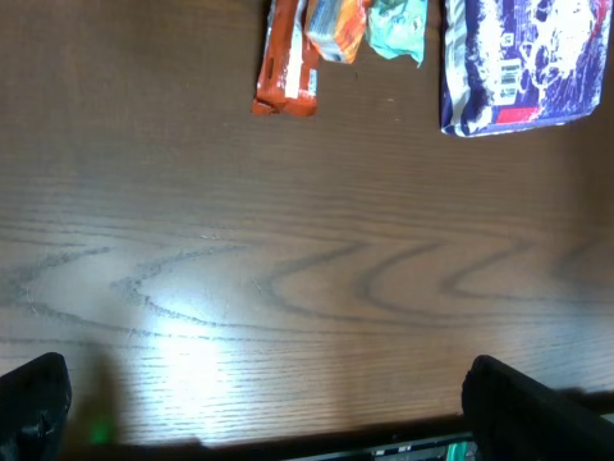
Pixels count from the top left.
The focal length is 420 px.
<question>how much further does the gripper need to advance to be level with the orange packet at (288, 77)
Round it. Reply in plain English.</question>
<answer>Around 25 centimeters to go.</answer>
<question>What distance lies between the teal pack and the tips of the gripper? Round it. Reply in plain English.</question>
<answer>Looks like 29 centimeters.</answer>
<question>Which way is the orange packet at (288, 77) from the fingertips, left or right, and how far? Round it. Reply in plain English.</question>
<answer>Probably 2 centimeters right.</answer>
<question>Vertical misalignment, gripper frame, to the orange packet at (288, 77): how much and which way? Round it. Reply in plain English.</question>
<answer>Estimate: 4 centimeters up.</answer>
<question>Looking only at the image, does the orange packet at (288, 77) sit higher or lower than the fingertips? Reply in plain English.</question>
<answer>In the image, the orange packet at (288, 77) appears higher than the fingertips.</answer>
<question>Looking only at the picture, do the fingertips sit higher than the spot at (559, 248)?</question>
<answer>No.</answer>
